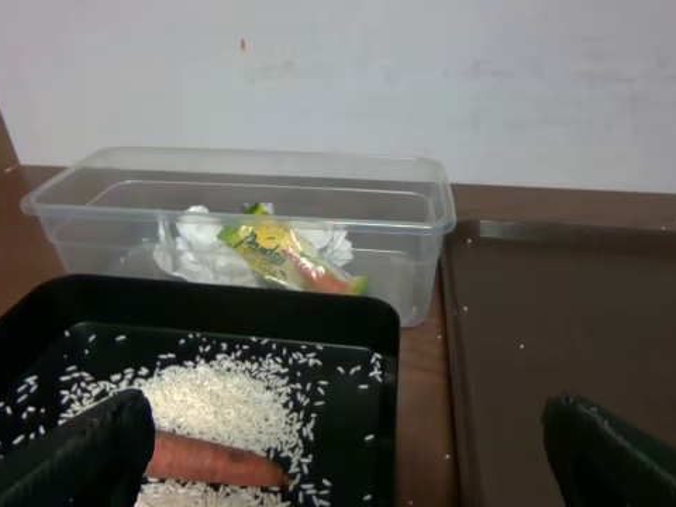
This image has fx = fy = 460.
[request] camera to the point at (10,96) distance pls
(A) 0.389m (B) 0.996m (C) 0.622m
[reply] C
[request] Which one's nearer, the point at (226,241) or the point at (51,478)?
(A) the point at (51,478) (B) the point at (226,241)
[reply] A
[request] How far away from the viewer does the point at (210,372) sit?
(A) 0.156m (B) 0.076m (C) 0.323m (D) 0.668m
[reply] C
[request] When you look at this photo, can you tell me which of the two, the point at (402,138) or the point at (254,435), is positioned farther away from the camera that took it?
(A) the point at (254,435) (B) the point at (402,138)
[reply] B
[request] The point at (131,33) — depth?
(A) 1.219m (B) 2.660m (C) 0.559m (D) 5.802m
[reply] C
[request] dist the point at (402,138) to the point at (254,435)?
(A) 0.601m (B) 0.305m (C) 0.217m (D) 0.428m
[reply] D
